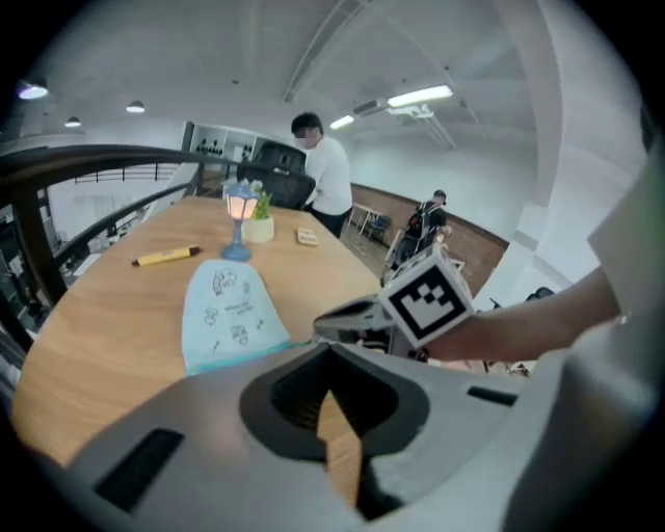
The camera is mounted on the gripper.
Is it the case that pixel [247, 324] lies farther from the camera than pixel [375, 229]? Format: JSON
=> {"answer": false}
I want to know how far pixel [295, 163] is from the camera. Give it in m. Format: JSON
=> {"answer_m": 0.87}
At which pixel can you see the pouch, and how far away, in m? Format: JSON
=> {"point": [223, 313], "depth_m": 0.18}
